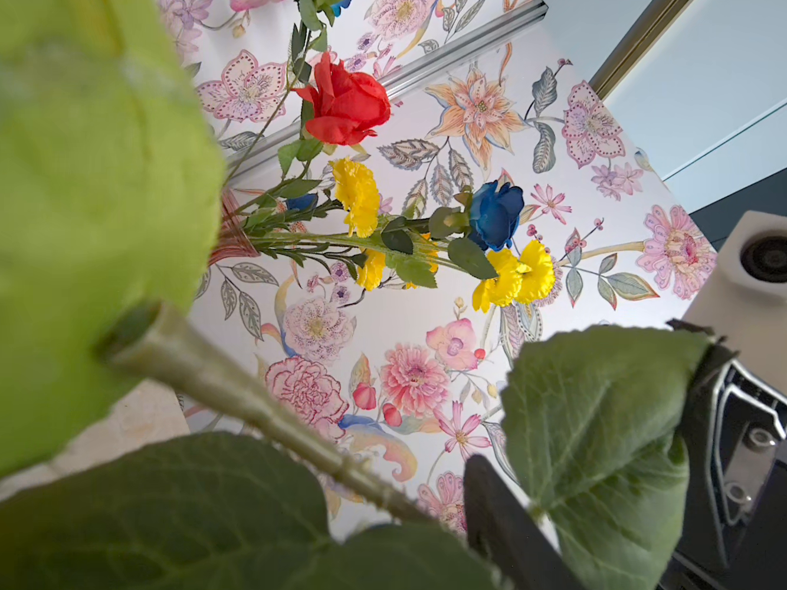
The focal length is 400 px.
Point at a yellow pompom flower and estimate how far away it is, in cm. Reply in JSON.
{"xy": [540, 277], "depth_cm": 48.1}
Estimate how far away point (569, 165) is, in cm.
78.5
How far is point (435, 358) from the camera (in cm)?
69.4
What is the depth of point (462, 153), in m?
0.79
